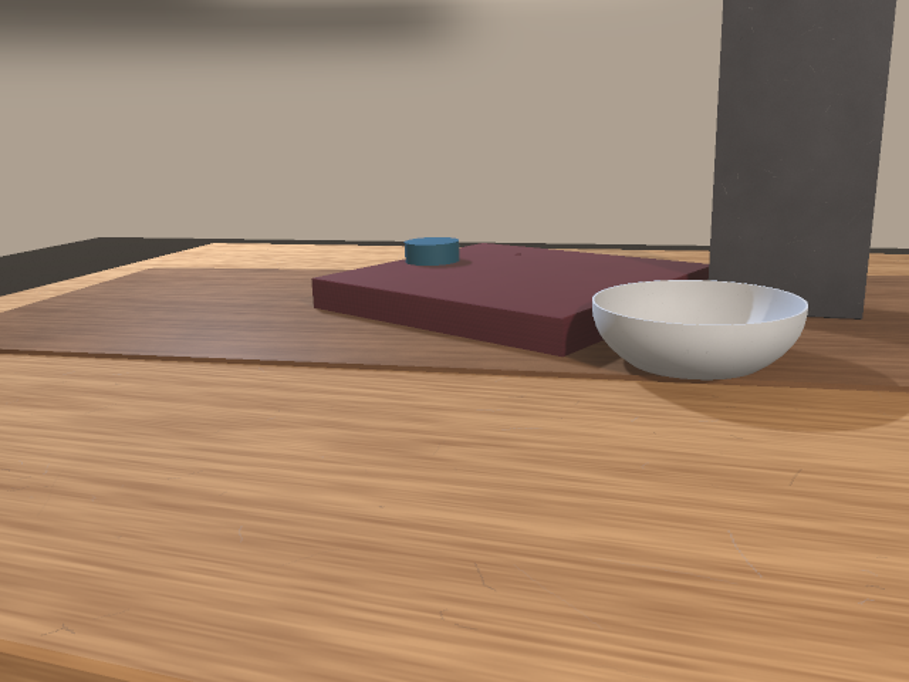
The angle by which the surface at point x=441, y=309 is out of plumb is 0 deg.
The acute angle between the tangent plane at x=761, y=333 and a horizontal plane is 84 deg.
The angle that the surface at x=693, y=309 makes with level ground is 62 deg.
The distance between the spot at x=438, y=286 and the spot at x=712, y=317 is 16.3 cm.
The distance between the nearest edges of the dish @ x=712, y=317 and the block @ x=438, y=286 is 0.6 cm.
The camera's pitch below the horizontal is 15 deg.
